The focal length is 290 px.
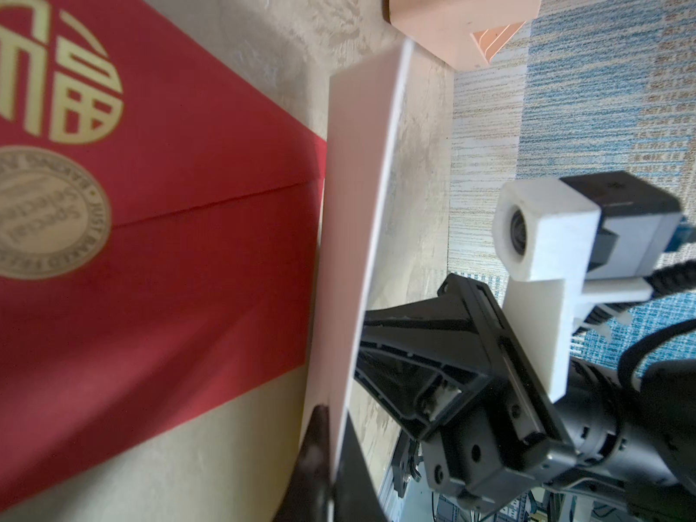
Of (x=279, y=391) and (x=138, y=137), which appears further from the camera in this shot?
(x=279, y=391)

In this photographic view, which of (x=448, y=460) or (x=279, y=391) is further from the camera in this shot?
(x=448, y=460)

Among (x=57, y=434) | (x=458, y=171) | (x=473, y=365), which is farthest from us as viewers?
(x=458, y=171)

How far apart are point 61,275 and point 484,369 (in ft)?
0.523

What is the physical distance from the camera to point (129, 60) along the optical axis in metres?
0.067

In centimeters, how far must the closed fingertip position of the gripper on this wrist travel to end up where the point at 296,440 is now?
7.3

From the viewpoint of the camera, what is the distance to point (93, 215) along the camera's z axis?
0.065m

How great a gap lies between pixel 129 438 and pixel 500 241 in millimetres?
150

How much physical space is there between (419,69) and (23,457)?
340 millimetres

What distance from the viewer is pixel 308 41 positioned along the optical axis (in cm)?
12.9

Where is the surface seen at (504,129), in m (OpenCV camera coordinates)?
(0.269, -0.213, 0.512)

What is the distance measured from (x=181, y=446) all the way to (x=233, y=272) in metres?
0.054

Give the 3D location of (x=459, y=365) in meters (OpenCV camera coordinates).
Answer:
(0.053, 0.047, 0.144)

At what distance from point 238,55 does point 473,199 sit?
56.2 cm

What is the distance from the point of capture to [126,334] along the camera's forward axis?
74mm

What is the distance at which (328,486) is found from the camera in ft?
0.217

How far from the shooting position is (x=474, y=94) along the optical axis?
51.0cm

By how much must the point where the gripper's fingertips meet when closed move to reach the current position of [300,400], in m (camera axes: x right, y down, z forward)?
(-0.020, 0.021, 0.057)

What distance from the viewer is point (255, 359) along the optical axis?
4.70 inches

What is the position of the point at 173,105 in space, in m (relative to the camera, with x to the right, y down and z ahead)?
(-0.049, -0.041, 0.078)

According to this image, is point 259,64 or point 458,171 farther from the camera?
point 458,171

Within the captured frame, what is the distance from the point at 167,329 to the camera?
84mm

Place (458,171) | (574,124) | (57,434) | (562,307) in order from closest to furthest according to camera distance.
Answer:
1. (57,434)
2. (562,307)
3. (574,124)
4. (458,171)

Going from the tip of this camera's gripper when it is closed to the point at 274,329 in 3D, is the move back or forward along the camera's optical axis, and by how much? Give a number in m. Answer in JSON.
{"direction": "forward", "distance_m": 0.032}

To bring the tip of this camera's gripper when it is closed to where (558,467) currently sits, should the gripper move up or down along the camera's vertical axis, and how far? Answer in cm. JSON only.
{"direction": "down", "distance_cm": 3.4}

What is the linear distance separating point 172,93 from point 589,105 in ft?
1.919

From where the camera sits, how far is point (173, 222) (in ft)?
0.268
